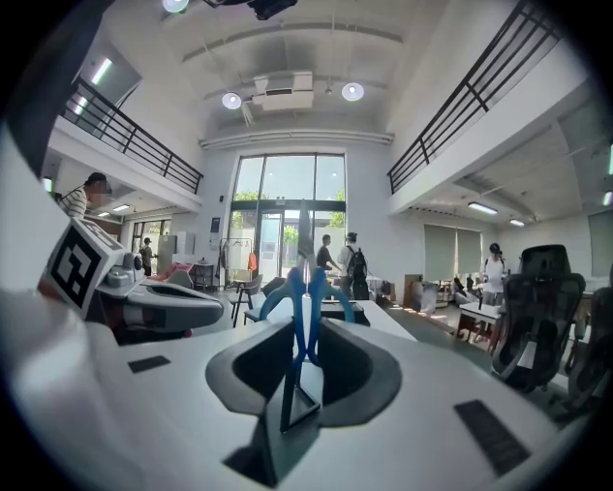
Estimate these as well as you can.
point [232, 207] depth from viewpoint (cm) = 424
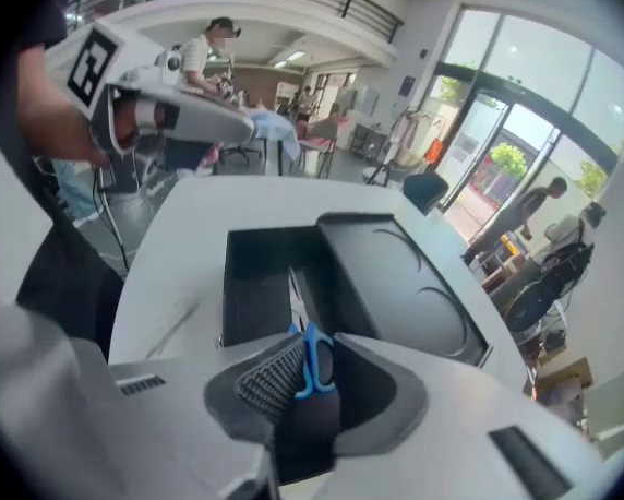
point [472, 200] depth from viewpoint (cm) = 209
